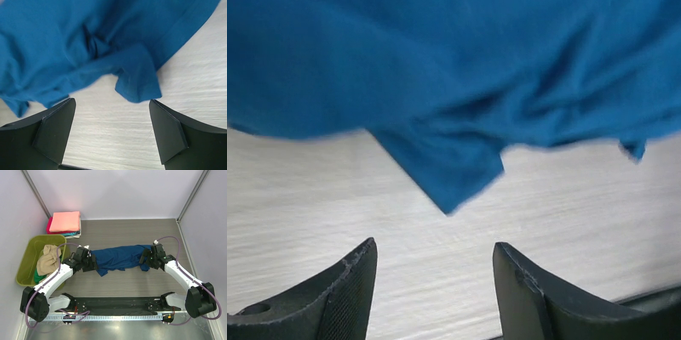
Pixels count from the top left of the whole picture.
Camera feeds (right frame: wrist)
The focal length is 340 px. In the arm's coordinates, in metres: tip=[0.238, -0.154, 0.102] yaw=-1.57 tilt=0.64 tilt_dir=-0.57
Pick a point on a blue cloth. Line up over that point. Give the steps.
Blue cloth: at (453, 76)
Where the gripper would land: (389, 191)
Error right in the picture ≈ 0.030 m
Error up in the picture ≈ 0.072 m
Picture right, in the arm's axes = (cos(yaw), sin(yaw)) = (cos(-1.57), sin(-1.57)) = (0.001, -1.000)
Picture up, in the arm's axes = (-sin(yaw), cos(yaw)) = (1.000, 0.001)
Move = error right * picture right + error up * picture up = 0.030 * (0.001, -1.000) + 0.072 * (1.000, 0.001) = (0.072, -0.030) m
Target = tip + move = (0.238, -0.154) + (0.072, -0.030) = (0.310, -0.184) m
Distance to move = sqrt(0.072^2 + (-0.030)^2) = 0.078 m
Lined up before the move (within 0.02 m)? 0.078 >= 0.02, so no
